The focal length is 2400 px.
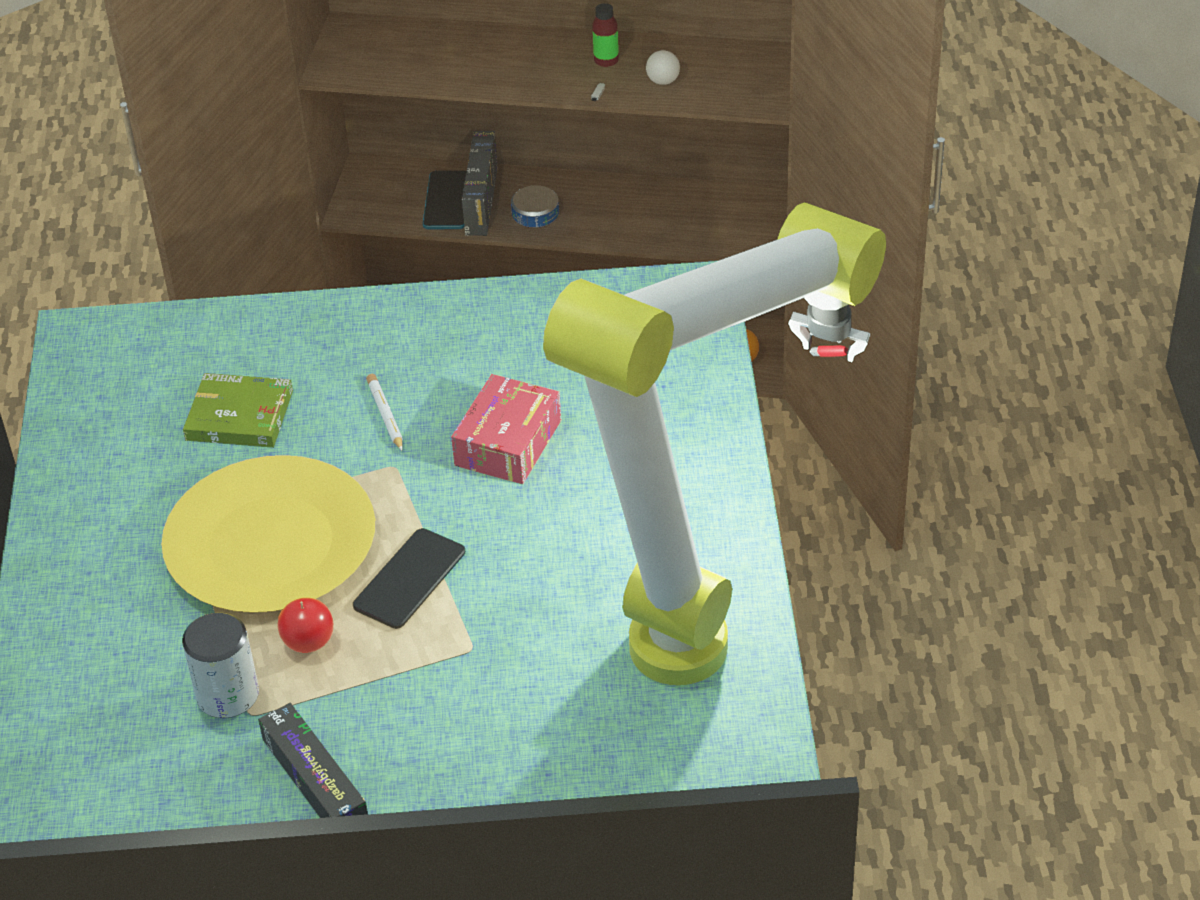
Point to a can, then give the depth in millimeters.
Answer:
(220, 665), 2726 millimeters

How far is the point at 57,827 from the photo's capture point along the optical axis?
2698 millimetres

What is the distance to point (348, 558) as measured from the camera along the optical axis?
9.669 ft

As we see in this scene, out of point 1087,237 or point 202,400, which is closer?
point 202,400

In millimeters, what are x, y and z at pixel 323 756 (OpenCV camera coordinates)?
(-311, 345, 2704)

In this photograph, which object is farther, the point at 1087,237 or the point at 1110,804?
the point at 1087,237

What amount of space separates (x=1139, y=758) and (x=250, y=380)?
5.161 feet

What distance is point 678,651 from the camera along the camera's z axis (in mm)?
2799

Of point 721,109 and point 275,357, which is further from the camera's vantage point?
point 721,109

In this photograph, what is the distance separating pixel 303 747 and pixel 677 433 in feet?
2.251

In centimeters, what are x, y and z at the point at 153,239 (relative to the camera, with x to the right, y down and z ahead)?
(-89.4, -42.1, 480.4)

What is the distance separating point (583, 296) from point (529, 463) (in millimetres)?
737

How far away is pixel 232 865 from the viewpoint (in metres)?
2.447

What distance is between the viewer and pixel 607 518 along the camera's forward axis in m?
3.003

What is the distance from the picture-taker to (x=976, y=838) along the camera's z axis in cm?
371.0

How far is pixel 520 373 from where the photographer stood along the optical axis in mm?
3196

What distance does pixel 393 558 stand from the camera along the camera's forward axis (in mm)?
2954

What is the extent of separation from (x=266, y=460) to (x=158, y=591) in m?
0.231
